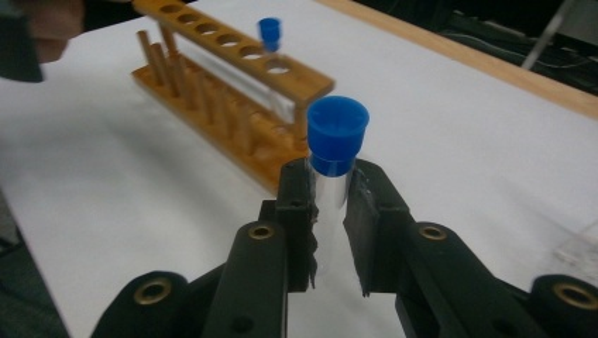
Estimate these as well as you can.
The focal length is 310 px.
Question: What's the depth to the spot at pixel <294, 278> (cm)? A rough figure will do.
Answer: 8

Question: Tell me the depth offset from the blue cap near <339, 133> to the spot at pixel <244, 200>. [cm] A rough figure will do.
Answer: 20

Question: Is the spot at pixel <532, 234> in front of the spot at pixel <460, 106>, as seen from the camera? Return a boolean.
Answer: true

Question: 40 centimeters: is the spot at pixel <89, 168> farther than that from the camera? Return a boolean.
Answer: false

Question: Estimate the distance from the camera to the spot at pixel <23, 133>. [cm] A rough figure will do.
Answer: 31

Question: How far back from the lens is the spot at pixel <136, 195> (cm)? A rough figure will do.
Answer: 26

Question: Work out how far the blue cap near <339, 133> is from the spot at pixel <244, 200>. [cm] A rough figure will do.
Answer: 21

